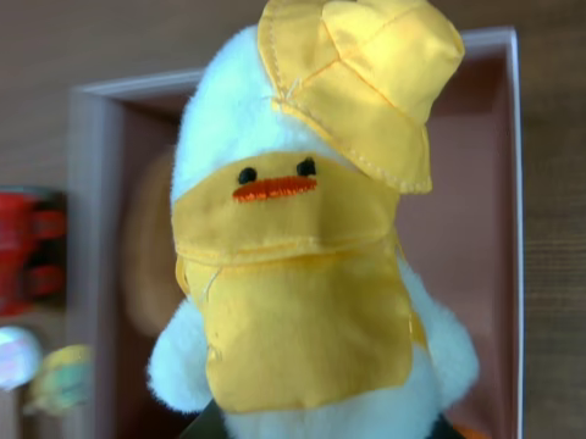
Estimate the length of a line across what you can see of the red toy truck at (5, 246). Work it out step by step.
Actual size ~ 9.2 cm
Edges: (5, 188), (5, 315)
Apparent size = 315 - 188 = 127 px
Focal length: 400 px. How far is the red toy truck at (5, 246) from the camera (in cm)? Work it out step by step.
Depth = focal length * actual size / apparent size = 400 * 9.2 / 127 = 29.0 cm
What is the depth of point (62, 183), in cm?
31.1
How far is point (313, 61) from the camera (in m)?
0.08
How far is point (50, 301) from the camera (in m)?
0.31
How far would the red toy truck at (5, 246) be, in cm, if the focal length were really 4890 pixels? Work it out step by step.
Depth = focal length * actual size / apparent size = 4890 * 9.2 / 127 = 354.2 cm
